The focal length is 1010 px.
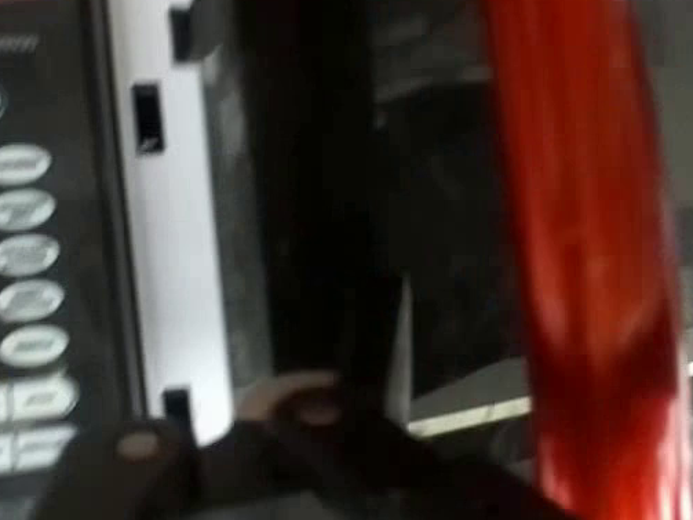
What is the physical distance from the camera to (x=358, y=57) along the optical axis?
0.502 ft

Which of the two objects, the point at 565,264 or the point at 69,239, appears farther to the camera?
the point at 69,239

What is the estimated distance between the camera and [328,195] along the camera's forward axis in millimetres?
152

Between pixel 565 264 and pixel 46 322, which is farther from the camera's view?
pixel 46 322

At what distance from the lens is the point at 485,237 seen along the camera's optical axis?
0.165m

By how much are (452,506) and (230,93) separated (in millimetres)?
74

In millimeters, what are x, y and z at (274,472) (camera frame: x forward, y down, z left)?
(117, 23, 8)

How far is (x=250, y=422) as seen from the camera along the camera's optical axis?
0.401 feet

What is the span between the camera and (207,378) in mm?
379

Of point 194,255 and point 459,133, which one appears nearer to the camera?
point 459,133

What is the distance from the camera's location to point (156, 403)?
376mm

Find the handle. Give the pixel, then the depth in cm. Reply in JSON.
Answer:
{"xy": [572, 108], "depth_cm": 12.8}

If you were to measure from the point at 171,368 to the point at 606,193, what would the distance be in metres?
0.270

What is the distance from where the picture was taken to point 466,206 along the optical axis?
163 mm

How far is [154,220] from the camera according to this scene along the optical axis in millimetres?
372

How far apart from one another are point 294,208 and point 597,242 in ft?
0.148

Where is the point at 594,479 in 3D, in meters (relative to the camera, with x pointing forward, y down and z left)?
(0.130, 0.028, -0.032)

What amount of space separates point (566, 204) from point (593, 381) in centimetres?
2.3
